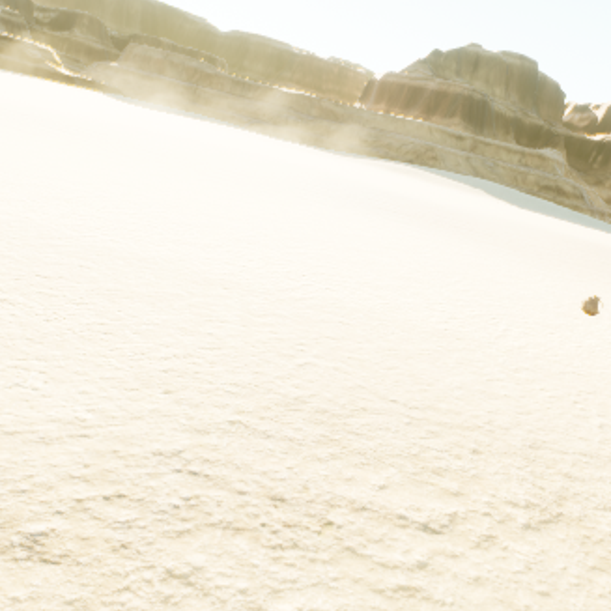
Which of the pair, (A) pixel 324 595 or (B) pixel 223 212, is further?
(B) pixel 223 212

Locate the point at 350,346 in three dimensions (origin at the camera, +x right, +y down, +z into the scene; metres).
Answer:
(0.62, 0.53, 7.80)

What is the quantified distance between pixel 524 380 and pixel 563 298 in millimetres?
8286

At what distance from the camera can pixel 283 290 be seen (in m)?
9.70

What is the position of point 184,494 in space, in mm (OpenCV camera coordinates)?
(-801, 1272, 4144)

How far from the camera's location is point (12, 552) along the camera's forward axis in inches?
133

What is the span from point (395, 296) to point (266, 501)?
24.0 ft

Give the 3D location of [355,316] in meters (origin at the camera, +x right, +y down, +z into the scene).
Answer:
(0.81, 0.17, 9.20)

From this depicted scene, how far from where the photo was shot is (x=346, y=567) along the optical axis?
377 cm

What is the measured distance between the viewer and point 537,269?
19.5m

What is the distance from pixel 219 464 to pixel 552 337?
323 inches

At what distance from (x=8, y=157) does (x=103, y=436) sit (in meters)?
13.8

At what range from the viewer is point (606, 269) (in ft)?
81.4

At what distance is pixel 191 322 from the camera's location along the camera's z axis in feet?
24.2

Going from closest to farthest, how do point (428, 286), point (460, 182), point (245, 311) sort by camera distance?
point (245, 311) → point (428, 286) → point (460, 182)

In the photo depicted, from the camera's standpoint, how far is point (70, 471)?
4.13 metres

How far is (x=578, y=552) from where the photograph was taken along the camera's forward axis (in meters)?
4.42

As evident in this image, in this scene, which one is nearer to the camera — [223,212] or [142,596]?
[142,596]

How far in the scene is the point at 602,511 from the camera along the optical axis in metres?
5.09

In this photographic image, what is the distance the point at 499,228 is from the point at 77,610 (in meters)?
32.1

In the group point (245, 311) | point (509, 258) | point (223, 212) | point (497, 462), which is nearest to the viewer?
point (497, 462)

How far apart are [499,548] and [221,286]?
5.88m
